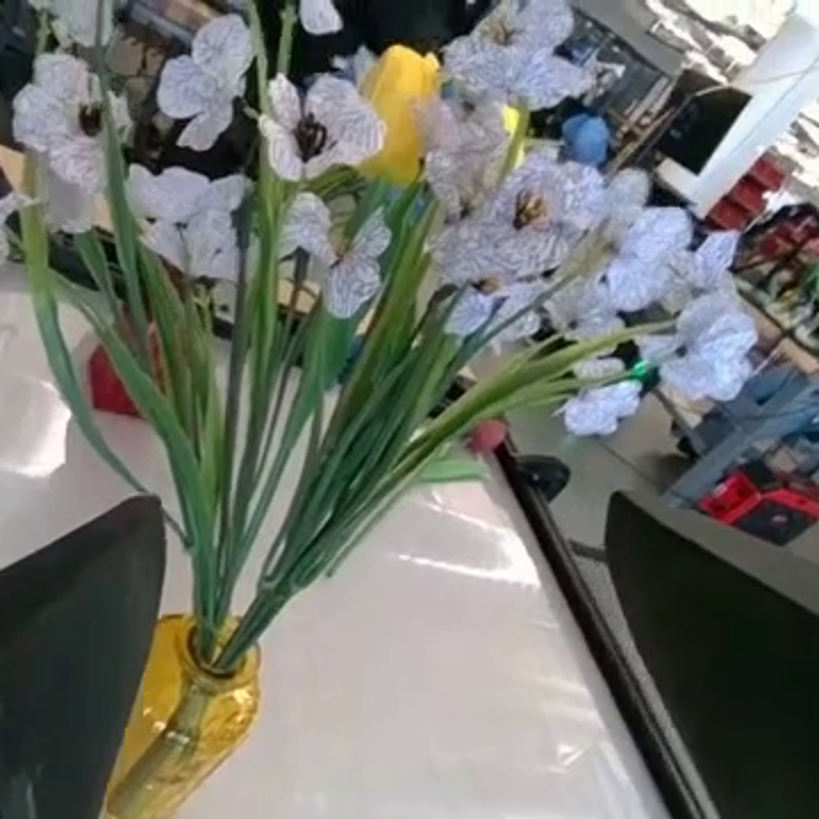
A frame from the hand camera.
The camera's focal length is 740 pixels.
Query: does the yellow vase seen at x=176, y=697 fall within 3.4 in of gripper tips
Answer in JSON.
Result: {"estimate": false}
